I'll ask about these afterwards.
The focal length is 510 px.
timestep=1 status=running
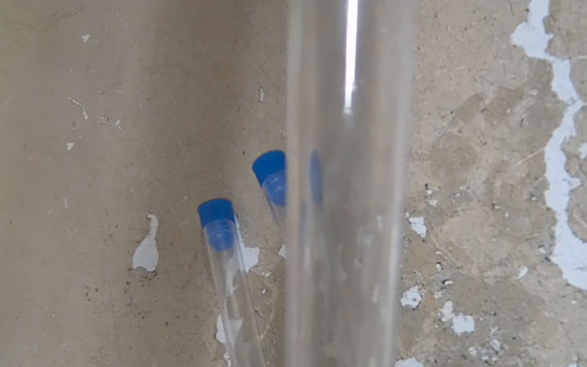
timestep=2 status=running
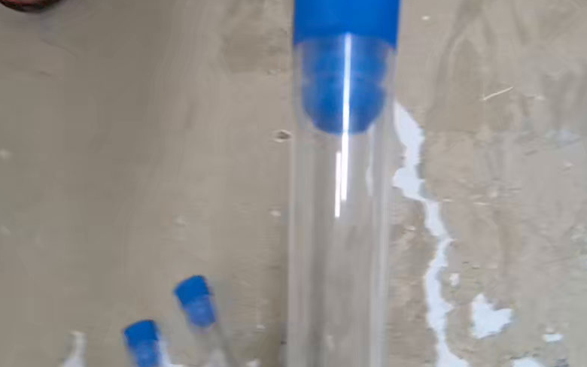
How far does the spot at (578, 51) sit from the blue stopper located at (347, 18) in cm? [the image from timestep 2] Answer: Around 17.2 cm, point to point.
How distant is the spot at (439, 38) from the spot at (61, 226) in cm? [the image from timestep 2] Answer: Estimated: 24.1 cm.
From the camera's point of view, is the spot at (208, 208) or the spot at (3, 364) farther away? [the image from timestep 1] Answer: The spot at (3, 364) is the more distant one.
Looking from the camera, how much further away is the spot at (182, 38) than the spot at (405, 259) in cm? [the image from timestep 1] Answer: Looks like 11.5 cm.
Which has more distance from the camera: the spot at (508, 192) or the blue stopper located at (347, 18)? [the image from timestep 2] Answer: The spot at (508, 192).
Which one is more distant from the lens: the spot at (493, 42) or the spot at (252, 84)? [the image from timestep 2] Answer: That would be the spot at (252, 84).
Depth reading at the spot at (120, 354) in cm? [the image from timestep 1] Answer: It's about 27.3 cm away.
